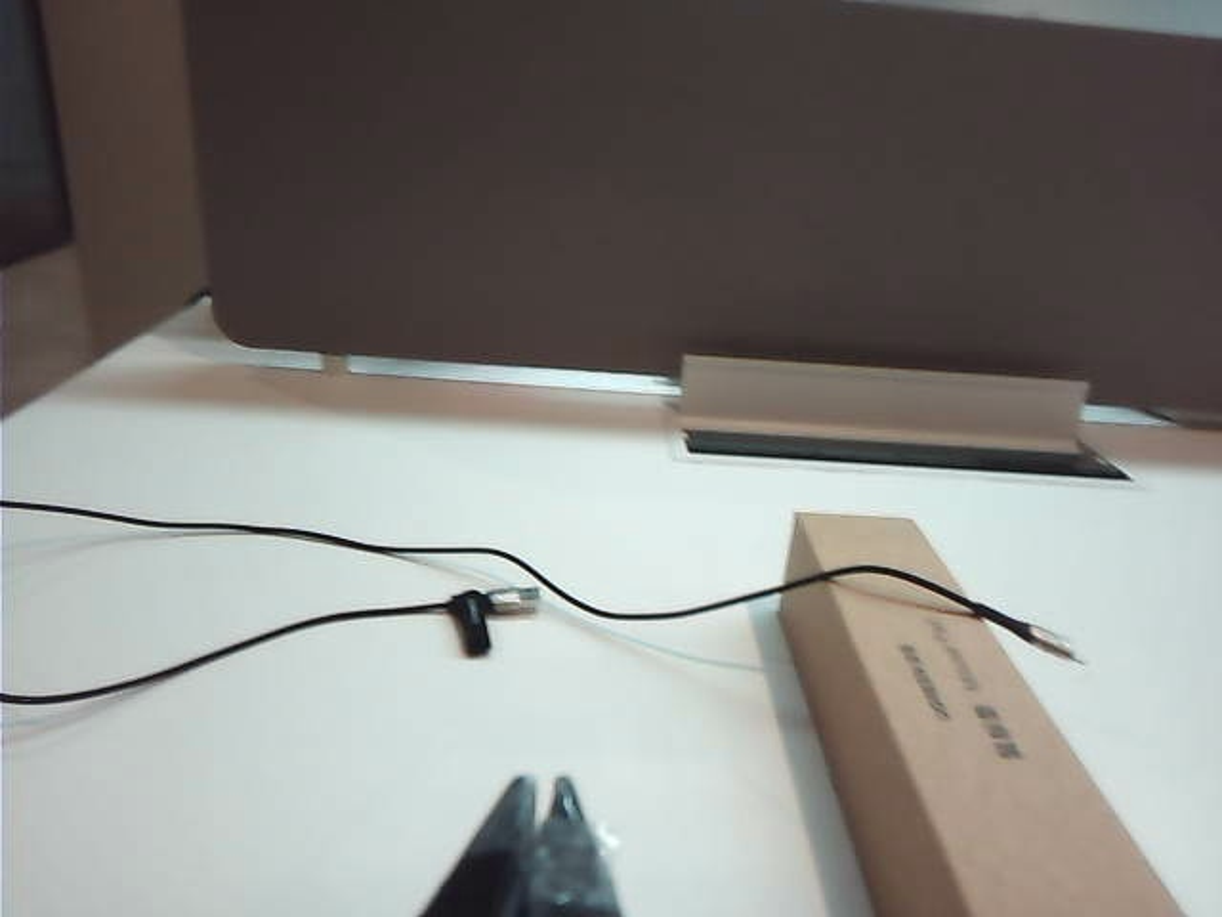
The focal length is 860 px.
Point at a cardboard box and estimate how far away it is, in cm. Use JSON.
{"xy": [978, 816], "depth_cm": 28.1}
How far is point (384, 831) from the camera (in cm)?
33.7
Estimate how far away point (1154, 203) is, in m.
0.737
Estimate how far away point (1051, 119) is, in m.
0.703
